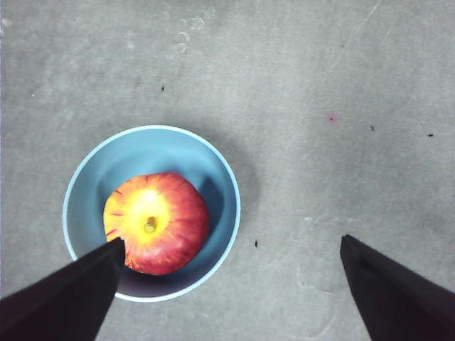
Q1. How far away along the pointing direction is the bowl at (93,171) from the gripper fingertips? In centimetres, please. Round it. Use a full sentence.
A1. The axial distance from the jaws to the bowl at (93,171) is 12 cm.

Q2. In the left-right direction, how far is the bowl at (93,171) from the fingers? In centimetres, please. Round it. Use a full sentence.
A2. The lateral offset of the bowl at (93,171) from the gripper fingertips is 10 cm left.

